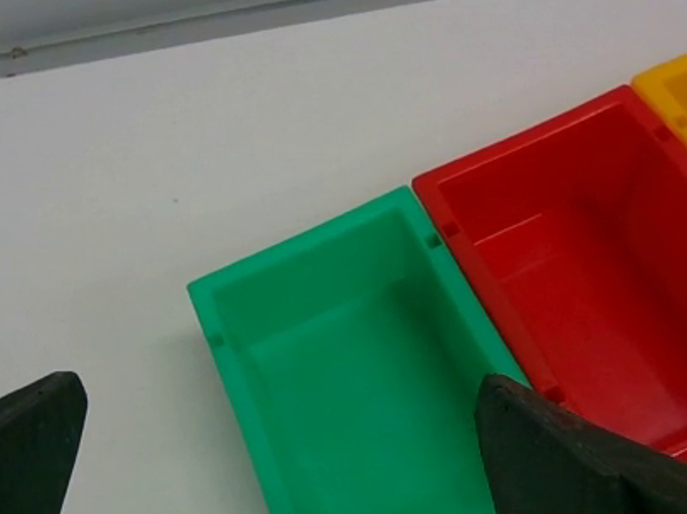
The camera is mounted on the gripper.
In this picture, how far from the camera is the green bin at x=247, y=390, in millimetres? Approximately 284 mm.
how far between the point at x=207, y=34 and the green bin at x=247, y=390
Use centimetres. Approximately 35.7 cm.
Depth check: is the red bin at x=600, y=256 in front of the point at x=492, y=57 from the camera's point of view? Yes.
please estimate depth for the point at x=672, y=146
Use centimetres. Approximately 31.5 cm.
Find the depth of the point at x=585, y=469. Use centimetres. Approximately 9.2 cm.
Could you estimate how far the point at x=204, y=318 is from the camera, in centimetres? Approximately 30.5 cm.
